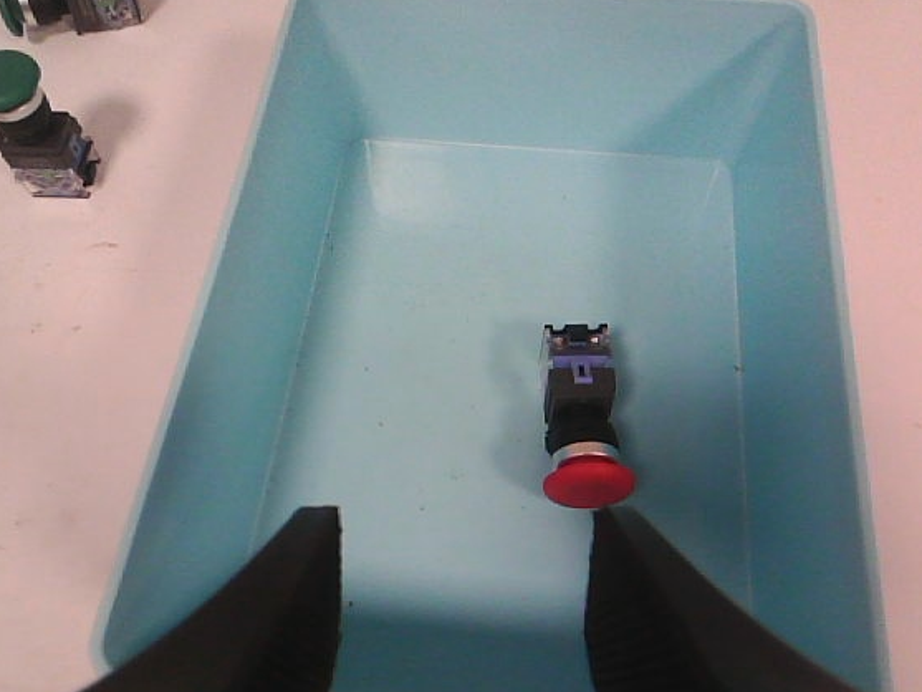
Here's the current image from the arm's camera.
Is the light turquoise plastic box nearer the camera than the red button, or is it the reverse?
the red button
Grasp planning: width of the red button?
3.7 cm
